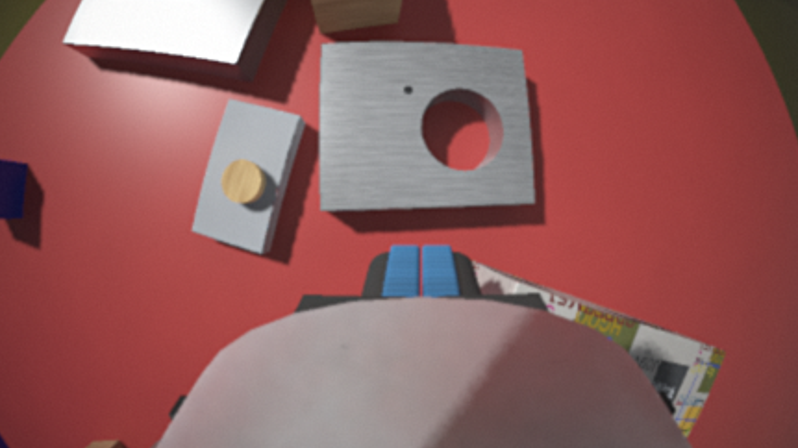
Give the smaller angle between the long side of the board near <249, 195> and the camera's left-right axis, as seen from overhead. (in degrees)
75°.
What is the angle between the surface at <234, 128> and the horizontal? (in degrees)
0°.
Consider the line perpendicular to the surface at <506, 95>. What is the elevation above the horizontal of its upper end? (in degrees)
90°.
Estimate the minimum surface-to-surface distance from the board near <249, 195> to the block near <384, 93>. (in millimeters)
10 mm.
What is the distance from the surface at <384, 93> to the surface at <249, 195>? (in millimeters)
74 mm.
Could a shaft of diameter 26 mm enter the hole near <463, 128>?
Yep.
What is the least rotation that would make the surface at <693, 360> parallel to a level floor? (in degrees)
0°.
